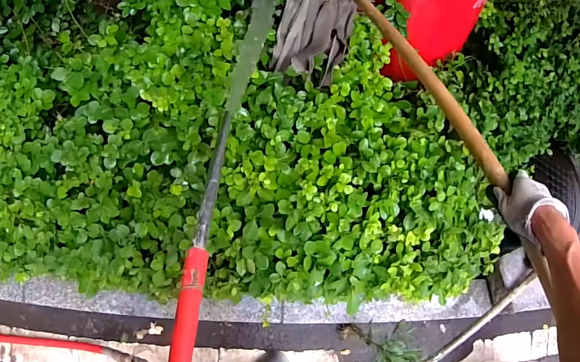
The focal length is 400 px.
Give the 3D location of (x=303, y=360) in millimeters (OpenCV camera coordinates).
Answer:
(49, 600, 1239)

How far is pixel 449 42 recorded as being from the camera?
1.229 m

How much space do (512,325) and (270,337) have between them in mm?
1006

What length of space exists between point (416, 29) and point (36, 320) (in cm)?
160.7

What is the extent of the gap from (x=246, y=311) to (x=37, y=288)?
707 mm

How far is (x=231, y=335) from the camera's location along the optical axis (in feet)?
4.061

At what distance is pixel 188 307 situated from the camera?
0.447 m

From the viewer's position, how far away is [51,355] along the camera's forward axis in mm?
1100

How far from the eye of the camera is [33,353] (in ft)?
3.540

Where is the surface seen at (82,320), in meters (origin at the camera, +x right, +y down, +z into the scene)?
(-0.695, 0.460, 1.141)

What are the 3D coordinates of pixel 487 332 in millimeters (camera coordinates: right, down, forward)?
(806, 596, 1376)

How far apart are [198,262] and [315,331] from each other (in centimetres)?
91.8

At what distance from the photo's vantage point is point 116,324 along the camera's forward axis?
3.835ft

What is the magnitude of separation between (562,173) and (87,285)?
1981 mm

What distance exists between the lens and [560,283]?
369 mm

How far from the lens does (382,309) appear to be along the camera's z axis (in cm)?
127.0

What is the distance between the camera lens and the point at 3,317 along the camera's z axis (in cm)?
109.0
